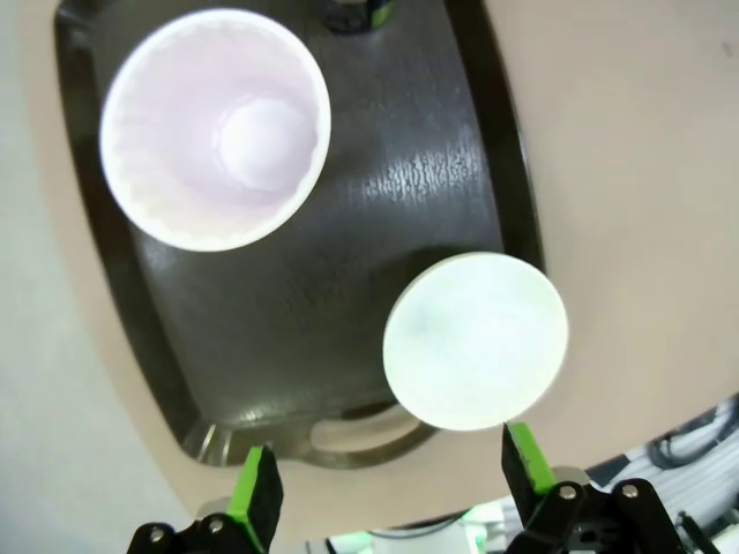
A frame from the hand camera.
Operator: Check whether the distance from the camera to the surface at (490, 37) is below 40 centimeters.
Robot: yes
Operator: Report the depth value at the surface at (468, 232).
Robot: roughly 28.2 centimeters
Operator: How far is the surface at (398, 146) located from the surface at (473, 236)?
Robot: roughly 8.1 centimeters
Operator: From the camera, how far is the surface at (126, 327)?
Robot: roughly 27.0 centimeters
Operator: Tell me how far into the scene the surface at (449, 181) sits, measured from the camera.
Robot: roughly 27.0 centimeters
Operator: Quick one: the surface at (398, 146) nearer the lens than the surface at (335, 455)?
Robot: yes
